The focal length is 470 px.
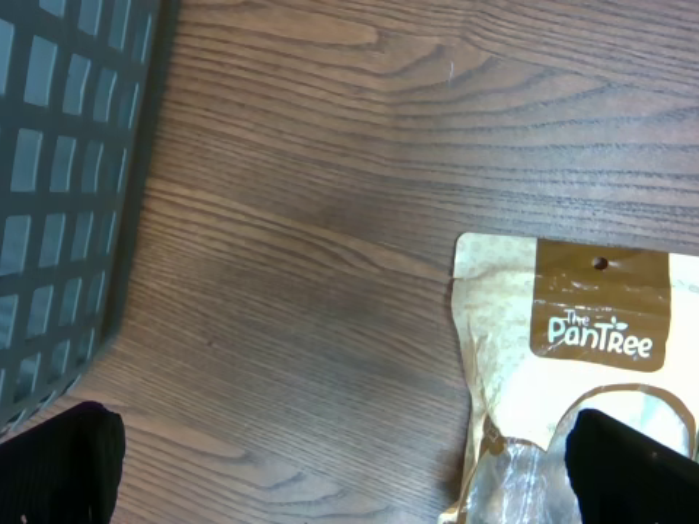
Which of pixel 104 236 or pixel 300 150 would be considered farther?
pixel 300 150

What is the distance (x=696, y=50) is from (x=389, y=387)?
0.830 feet

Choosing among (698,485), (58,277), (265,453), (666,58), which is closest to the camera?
(698,485)

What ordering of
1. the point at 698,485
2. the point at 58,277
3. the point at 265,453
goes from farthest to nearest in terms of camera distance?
the point at 265,453 → the point at 58,277 → the point at 698,485

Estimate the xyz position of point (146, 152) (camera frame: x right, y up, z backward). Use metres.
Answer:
(-0.133, 0.072, -0.306)

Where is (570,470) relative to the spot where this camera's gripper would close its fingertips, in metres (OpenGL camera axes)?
(0.048, -0.009, -0.002)

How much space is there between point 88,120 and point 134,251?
4.64 inches

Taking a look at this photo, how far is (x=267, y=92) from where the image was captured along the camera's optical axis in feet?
0.961

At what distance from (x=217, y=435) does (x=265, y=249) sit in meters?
0.136

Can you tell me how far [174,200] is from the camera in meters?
0.312

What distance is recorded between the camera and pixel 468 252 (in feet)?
0.904

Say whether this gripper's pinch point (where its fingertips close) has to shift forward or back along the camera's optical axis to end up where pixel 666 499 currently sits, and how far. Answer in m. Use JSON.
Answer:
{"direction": "back", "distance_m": 0.026}

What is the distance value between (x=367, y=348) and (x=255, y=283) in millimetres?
84

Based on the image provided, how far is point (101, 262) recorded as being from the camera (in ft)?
0.879

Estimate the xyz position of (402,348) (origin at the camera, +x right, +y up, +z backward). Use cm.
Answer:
(3.3, -5.4, -29.5)

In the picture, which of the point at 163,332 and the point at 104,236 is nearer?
the point at 104,236

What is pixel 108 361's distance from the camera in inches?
13.19

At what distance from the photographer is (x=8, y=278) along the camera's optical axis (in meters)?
0.198

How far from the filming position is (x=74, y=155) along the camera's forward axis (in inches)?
8.65

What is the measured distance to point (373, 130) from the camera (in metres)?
0.284

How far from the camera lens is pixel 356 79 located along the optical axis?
0.927 feet

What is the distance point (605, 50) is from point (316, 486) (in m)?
0.317

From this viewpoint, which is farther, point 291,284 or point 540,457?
point 291,284

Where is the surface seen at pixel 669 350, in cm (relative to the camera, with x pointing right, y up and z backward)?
(16.7, -4.6, -24.8)

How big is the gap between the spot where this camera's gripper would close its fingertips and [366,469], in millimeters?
237

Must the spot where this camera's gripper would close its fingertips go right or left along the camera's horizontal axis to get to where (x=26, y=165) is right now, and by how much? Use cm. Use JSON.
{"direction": "left", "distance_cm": 13.1}

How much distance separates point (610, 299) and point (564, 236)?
4.2 cm
